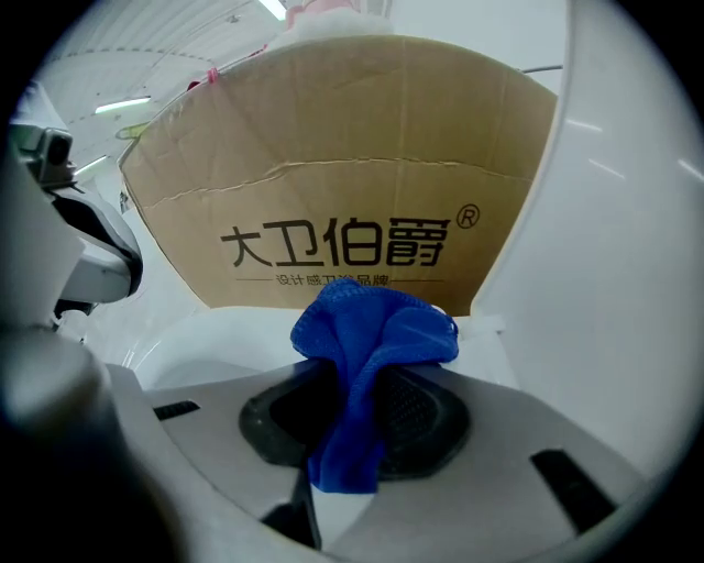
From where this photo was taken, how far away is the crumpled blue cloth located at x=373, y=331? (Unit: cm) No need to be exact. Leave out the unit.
10

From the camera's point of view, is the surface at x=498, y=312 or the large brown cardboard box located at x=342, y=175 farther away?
large brown cardboard box located at x=342, y=175

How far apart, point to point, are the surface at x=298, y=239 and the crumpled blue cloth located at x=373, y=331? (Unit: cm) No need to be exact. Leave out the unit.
18

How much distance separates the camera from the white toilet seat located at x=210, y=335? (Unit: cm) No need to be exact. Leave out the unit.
15

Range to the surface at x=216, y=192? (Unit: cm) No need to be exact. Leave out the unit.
18

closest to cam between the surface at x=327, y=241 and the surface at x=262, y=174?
surface at x=262, y=174

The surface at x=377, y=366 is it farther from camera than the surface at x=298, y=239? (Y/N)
N

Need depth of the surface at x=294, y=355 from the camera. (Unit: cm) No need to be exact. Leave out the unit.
14

